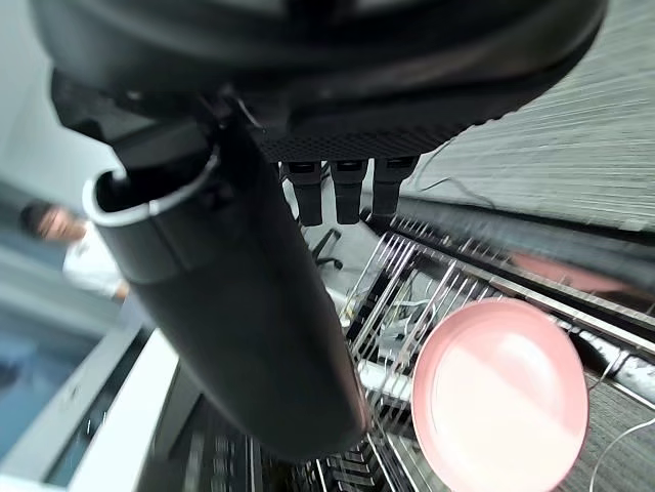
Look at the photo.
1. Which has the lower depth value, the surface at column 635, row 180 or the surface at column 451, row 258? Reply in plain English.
Going with the surface at column 451, row 258.
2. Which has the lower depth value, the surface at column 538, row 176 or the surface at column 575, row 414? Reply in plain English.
Going with the surface at column 575, row 414.
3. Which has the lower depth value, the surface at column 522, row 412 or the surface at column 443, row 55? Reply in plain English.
Going with the surface at column 443, row 55.
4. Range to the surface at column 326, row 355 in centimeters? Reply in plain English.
The camera is 7.4 centimeters from the surface at column 326, row 355.
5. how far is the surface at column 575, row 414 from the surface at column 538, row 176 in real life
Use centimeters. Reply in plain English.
Around 98.6 centimeters.
